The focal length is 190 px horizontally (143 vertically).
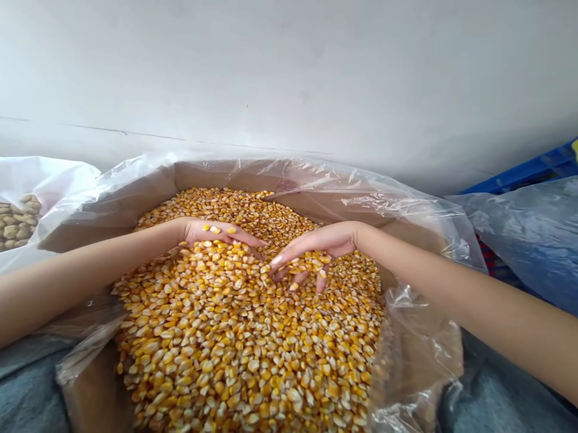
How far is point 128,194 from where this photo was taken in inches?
8.74

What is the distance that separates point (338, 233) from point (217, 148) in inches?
10.40

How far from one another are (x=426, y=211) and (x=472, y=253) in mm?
88

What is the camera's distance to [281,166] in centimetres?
33.0

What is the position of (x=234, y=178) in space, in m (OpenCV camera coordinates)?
(-0.096, -0.089, 0.321)

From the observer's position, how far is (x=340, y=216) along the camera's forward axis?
40.6cm

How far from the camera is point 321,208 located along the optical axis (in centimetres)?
40.3

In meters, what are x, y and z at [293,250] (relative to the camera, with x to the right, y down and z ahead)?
(0.004, 0.050, 0.212)

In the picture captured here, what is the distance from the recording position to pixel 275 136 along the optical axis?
0.336 metres

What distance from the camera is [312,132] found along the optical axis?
35.4 centimetres

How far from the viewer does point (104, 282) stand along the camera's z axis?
178mm

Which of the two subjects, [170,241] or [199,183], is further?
[199,183]

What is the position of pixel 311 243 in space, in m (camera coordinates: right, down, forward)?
(0.023, 0.039, 0.213)

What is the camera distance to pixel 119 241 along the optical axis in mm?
178

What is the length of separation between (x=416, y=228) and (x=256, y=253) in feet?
0.791

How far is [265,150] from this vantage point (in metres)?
0.330

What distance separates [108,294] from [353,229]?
0.299 metres

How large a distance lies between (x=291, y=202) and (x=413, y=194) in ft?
0.692

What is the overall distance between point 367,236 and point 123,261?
0.271 meters
